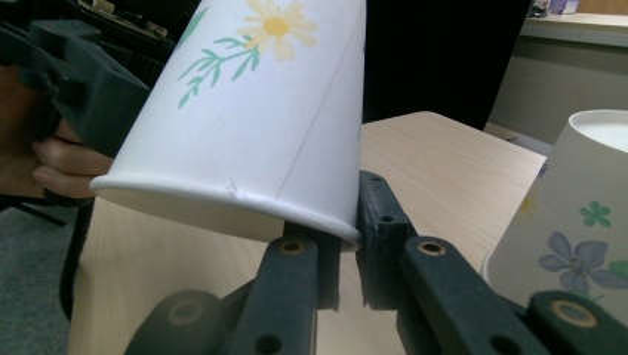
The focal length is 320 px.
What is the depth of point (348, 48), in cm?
9.3
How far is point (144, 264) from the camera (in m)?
0.30
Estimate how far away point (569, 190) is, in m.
0.11
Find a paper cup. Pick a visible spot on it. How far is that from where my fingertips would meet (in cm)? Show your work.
Where the fingertips would meet: pixel (338, 196), depth ≈ 11.2 cm
Paper cup: pixel (236, 163), depth ≈ 7.3 cm
Forward = object depth − fingertip depth = 7.3 − 11.2 = -3.9 cm
Right of the fingertips ≈ -2.6 cm
Down from the fingertips ≈ -1.0 cm
Total distance = √(forward² + right² + down²) = √((-3.9)² + (-2.6)² + (-1.0)²) = 4.8 cm
